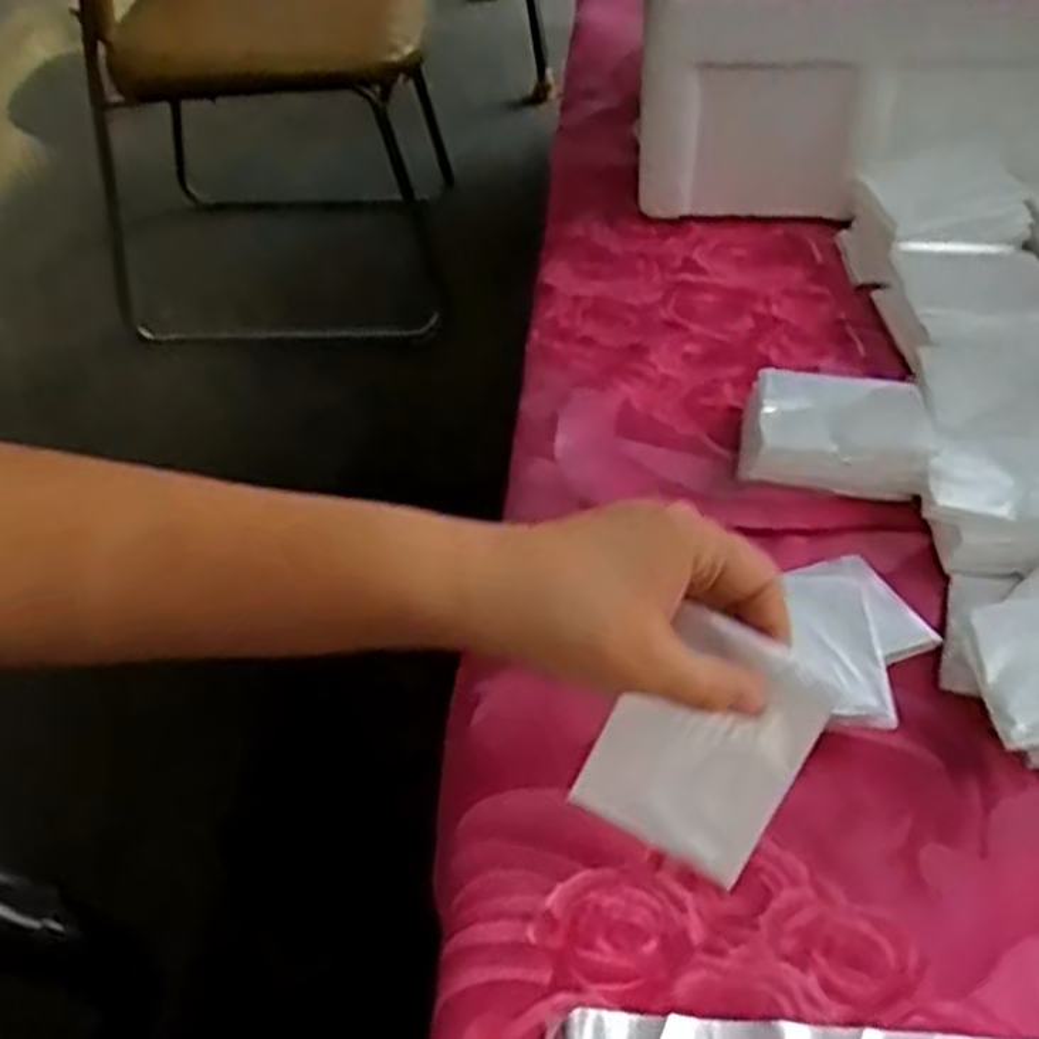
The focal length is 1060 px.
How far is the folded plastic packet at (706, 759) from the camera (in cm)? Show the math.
Edge pixels: (767, 637), (647, 845)
Real size ≈ 8.2 cm
Size in the image = √((767 − 647)² + (845 − 637)²) = 240 px
Distance = focal length × real size / size in the image = 1060 × 8.2 / 240 = 36.2 cm
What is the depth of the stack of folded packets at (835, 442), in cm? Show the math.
Edge pixels: (741, 425), (932, 445)
Real size ≈ 9.7 cm
Size in the image = √((932 − 741)² + (445 − 425)²) = 192 px
Distance = focal length × real size / size in the image = 1060 × 9.7 / 192 = 53.6 cm
